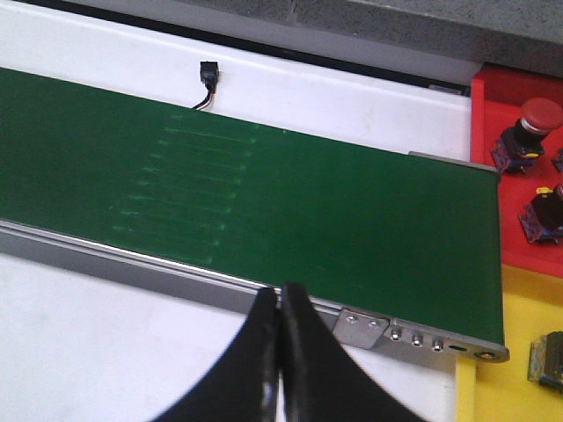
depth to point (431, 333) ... 28.9 cm
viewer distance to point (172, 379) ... 33.4 cm
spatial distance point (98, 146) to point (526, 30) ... 42.4 cm
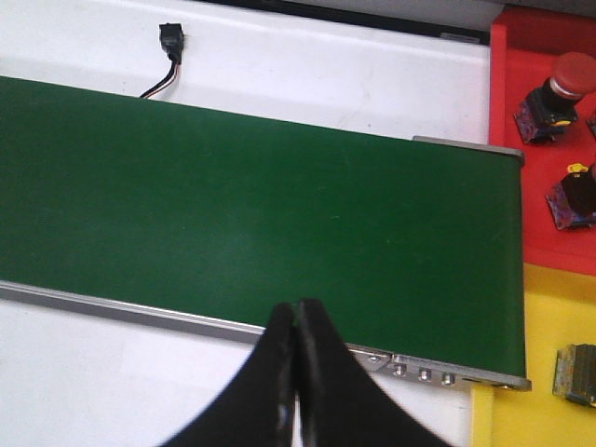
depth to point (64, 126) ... 32.8 cm
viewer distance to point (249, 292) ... 28.0 cm
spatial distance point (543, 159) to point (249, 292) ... 28.5 cm
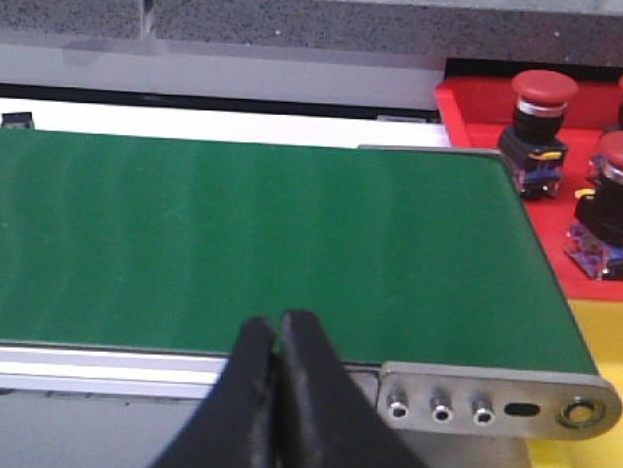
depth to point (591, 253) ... 39.8 cm
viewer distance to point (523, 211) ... 33.5 cm
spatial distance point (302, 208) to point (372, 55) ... 23.7 cm
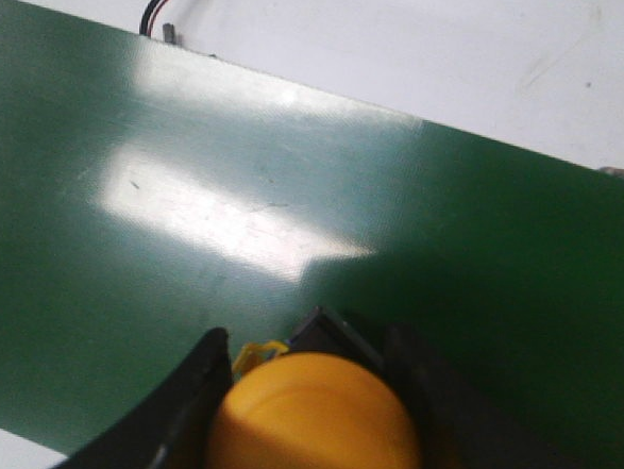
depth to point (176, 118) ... 18.5 cm
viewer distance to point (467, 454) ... 6.9 cm
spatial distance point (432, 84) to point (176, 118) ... 12.8 cm
